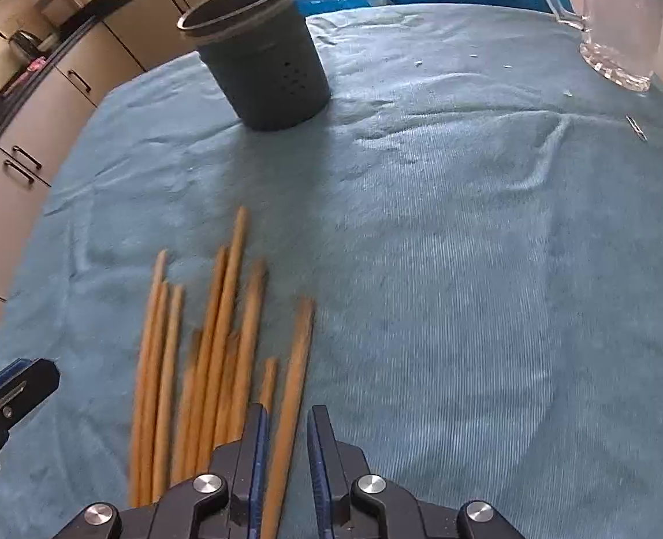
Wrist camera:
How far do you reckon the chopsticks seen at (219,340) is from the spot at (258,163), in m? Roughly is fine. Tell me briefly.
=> The distance from the chopsticks seen at (219,340) to the spot at (258,163) is 0.13 m.
